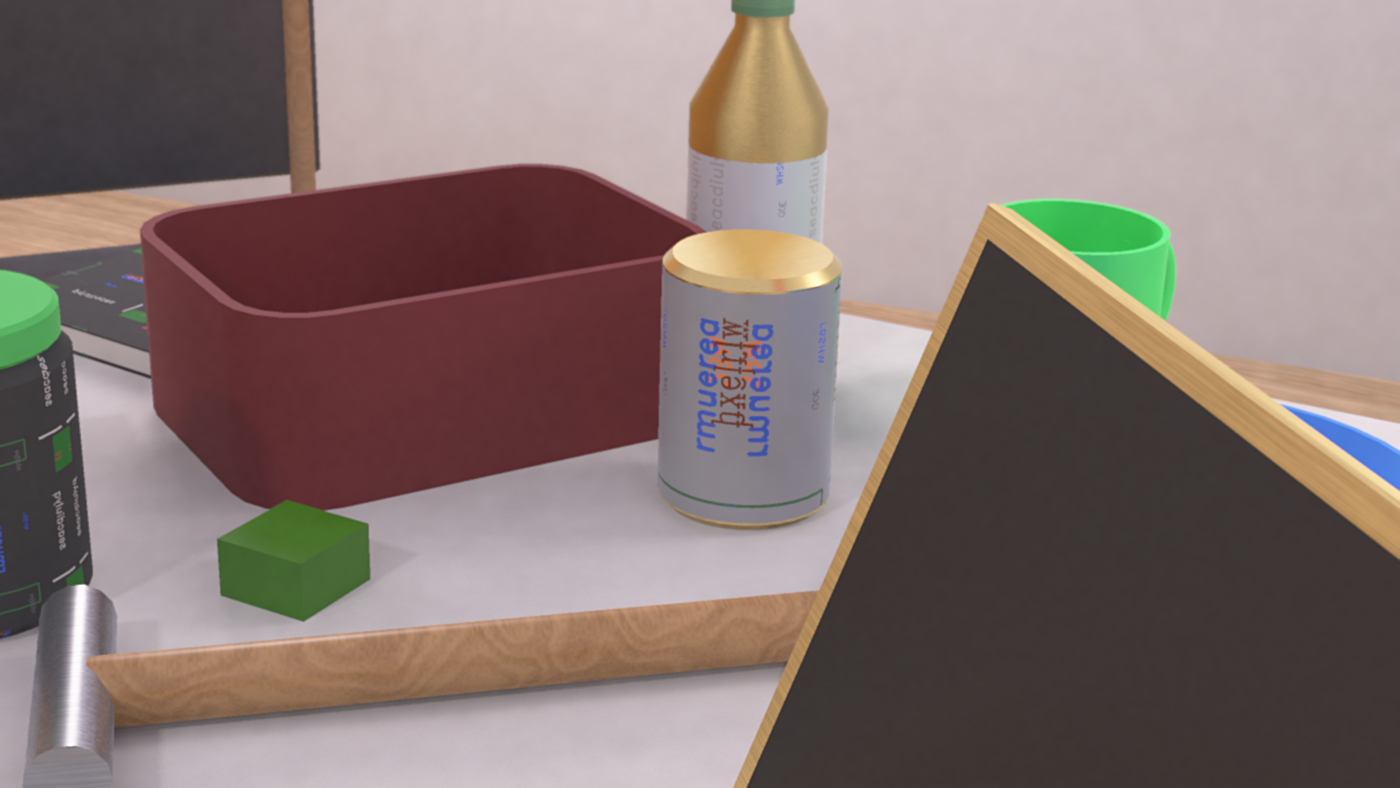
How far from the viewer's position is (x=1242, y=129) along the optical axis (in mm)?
3205

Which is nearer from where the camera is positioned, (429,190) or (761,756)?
(761,756)

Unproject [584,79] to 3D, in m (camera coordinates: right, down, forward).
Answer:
(-0.201, -0.548, 3.577)

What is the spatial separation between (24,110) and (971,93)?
5.495 feet

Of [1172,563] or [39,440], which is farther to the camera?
[39,440]

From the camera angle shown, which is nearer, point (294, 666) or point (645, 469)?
point (294, 666)

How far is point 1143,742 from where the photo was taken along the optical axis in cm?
45.5

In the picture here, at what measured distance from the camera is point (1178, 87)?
321.8 centimetres

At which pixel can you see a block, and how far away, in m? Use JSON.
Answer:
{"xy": [294, 560], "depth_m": 0.762}

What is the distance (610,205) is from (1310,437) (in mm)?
615

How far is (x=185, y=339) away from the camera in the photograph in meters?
0.890

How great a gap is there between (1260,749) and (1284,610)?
1.14 inches

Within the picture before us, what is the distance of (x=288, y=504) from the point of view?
807mm

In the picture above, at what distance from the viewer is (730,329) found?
817 mm

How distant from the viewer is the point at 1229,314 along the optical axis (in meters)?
3.313

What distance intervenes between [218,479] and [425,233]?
0.197 m

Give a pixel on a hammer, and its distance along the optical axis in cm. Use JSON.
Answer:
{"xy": [359, 666], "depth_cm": 70.0}

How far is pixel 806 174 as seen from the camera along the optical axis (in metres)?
0.965

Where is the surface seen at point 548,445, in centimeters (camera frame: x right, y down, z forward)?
(-6.7, 2.3, 90.8)
